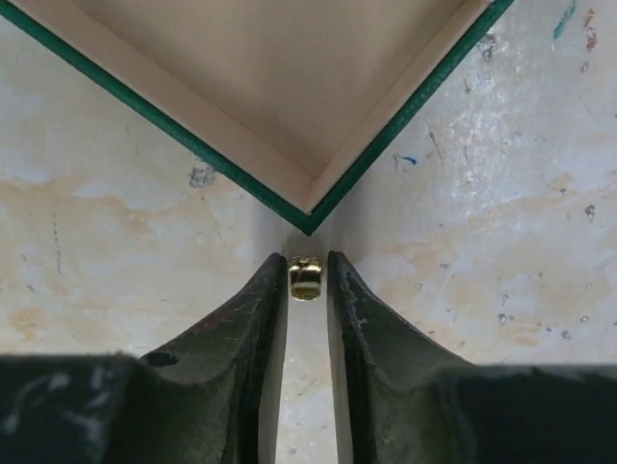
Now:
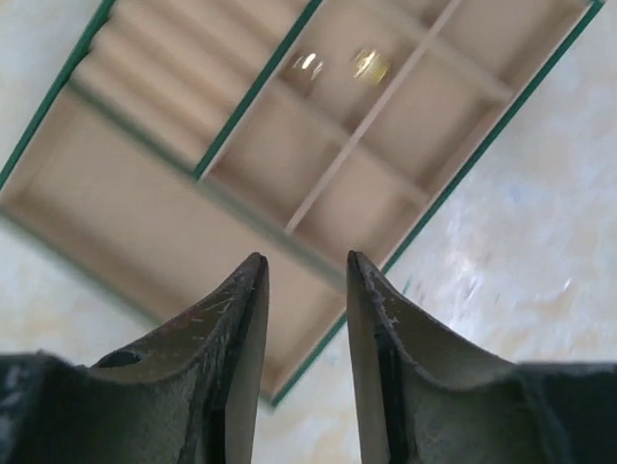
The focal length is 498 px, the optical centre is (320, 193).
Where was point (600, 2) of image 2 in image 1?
out of view
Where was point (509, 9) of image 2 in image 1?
out of view
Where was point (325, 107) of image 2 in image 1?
out of view
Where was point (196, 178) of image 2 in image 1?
out of view
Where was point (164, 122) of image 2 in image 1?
out of view
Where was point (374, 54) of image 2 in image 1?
out of view
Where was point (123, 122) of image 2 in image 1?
out of view
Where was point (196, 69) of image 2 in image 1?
out of view
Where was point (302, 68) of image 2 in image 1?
out of view
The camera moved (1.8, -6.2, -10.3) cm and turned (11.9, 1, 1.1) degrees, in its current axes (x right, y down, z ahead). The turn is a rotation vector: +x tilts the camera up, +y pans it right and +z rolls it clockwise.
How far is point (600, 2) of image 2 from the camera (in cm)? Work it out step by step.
Match in image 1: out of view, so can't triangulate
Depth ≈ 18.1 cm
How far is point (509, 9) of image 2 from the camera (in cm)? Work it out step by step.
Match in image 1: out of view, so can't triangulate
Depth ≈ 20.3 cm
